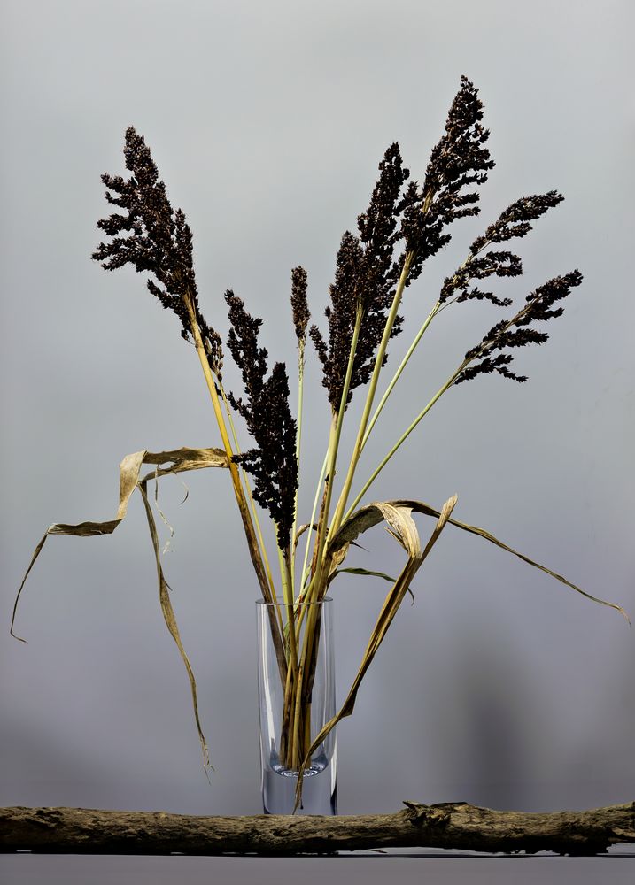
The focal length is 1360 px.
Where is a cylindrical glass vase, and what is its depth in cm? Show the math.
Pixel: (297, 704)
Edge pixels: (295, 604), (298, 812)
Size in pixels = √((298 − 295)² + (812 − 604)²) = 208 px
Physical size ≈ 19.5 cm
Depth = focal length × physical size ÷ size in pixels = 1360 × 19.5 ÷ 208 = 127.5 cm
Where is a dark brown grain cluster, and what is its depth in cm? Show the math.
Pixel: (363, 284)
Edge pixels: (334, 409), (398, 146)
Size in pixels = √((398 − 334)² + (409 − 146)²) = 271 px
Physical size ≈ 25.4 cm
Depth = focal length × physical size ÷ size in pixels = 1360 × 25.4 ÷ 271 = 127.5 cm
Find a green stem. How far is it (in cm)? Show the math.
Pixel: (372, 393)
Edge pixels: (332, 534), (409, 252)
Size in pixels = √((409 − 332)² + (534 − 252)²) = 292 px
Physical size ≈ 27.2 cm
Depth = focal length × physical size ÷ size in pixels = 1360 × 27.2 ÷ 292 = 126.7 cm
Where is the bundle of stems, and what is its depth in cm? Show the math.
Pixel: (343, 369)
Edge pixels: (205, 746), (465, 82)
Size in pixels = √((465 − 205)² + (746 − 82)²) = 713 px
Physical size ≈ 66.5 cm
Depth = focal length × physical size ÷ size in pixels = 1360 × 66.5 ÷ 713 = 126.8 cm
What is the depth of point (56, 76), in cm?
158.1
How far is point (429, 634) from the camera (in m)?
1.534
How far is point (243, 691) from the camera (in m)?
1.538
